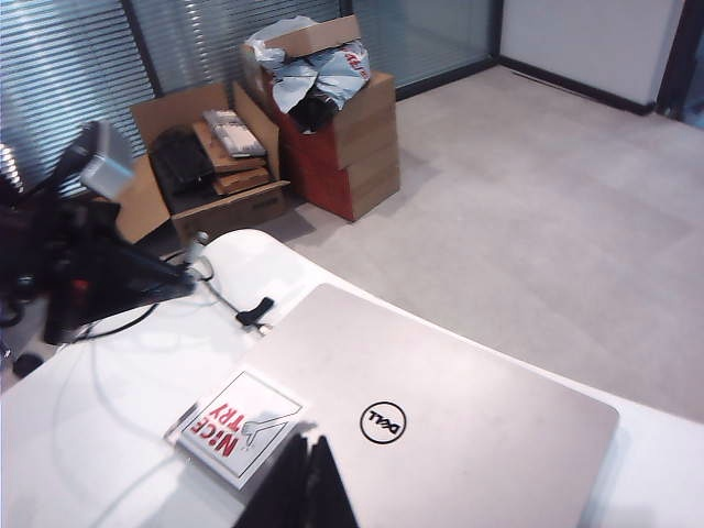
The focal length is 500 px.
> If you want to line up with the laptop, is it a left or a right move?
Right
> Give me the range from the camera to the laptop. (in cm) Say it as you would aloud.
Forty-two centimetres
